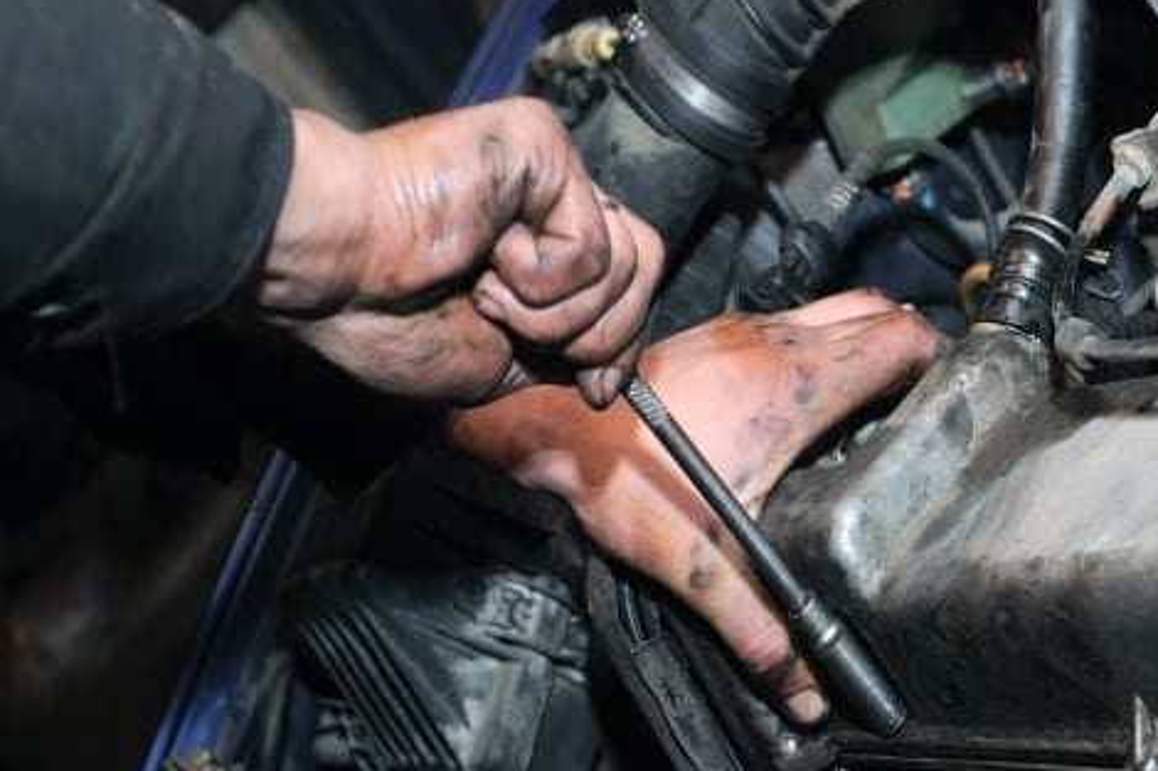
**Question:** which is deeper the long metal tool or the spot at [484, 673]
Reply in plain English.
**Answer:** Seen from the camera, of the long metal tool and the spot at [484, 673] the further one is the spot at [484, 673].

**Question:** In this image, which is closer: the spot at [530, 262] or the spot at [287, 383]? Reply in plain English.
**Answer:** Looking at the spot at [530, 262] and the spot at [287, 383], what sits nearer the lens is the spot at [530, 262].

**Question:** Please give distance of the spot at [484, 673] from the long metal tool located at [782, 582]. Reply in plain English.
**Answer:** The spot at [484, 673] and the long metal tool located at [782, 582] are 0.275 meters apart.

